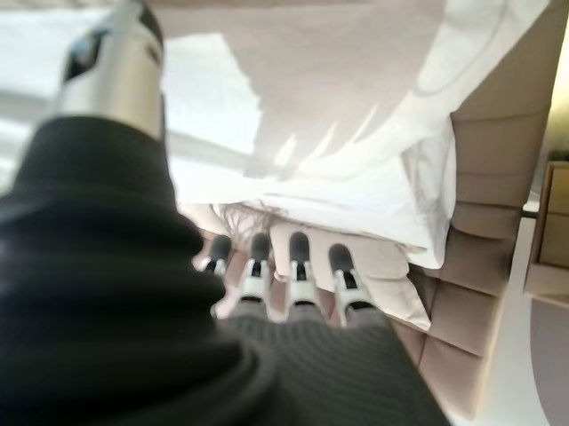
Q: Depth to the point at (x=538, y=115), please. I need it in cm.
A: ~51.7 cm
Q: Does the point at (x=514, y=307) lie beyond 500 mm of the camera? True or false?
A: true
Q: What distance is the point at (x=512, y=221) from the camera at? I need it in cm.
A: ~80.7 cm
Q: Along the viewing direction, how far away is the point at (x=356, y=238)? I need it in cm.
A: ~94.2 cm
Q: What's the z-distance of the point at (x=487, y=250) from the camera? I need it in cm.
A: ~92.5 cm
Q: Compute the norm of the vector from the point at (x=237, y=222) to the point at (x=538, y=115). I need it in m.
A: ~1.006 m
